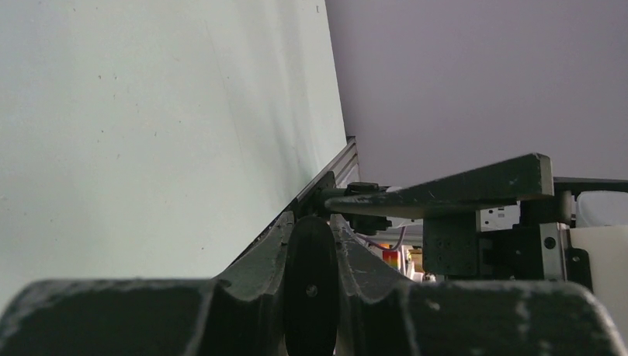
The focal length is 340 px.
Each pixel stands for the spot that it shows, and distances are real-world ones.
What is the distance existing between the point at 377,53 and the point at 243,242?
0.57 m

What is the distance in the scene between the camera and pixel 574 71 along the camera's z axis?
0.67 m

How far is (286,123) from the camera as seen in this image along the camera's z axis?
0.56m

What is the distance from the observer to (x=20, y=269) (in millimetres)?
218

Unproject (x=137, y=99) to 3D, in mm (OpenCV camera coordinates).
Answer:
(-159, -71, 301)

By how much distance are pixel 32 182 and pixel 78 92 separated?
0.246 ft

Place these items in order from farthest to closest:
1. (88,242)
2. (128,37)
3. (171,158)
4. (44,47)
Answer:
(171,158), (128,37), (88,242), (44,47)

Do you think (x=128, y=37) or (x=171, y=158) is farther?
(x=171, y=158)

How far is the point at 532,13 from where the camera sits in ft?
2.17

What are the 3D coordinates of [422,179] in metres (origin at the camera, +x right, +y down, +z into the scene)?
(0.284, 0.005, 0.870)

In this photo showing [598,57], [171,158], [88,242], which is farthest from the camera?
[598,57]

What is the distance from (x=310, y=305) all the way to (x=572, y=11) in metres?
0.83

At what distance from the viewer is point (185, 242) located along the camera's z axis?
0.35 meters

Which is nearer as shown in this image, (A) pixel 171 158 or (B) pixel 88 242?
(B) pixel 88 242

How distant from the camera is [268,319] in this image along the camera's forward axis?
48 millimetres

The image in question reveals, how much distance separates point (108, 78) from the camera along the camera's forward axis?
0.903ft

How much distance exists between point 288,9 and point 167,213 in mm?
423

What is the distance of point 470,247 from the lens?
20.1cm

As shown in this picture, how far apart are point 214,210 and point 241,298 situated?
0.38 m

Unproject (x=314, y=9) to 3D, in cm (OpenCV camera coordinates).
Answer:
(0.0, -34.5, 67.9)

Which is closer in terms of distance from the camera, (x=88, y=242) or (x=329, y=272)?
(x=329, y=272)

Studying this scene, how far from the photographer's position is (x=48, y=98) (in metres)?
0.23

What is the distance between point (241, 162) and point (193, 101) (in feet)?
0.35
